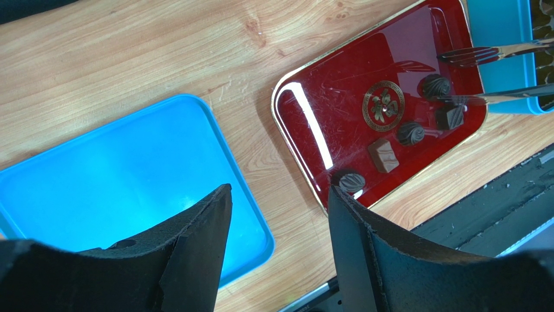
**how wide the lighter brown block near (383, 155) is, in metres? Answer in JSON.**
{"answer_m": 0.02}

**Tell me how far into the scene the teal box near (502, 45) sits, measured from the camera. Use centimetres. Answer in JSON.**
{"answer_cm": 30}

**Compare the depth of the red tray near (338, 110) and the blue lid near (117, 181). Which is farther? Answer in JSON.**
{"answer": "red tray"}

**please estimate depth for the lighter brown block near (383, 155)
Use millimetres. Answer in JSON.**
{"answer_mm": 305}

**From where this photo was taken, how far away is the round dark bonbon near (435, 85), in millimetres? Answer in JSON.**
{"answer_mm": 315}

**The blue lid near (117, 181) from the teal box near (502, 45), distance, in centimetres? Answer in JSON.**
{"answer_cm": 42}

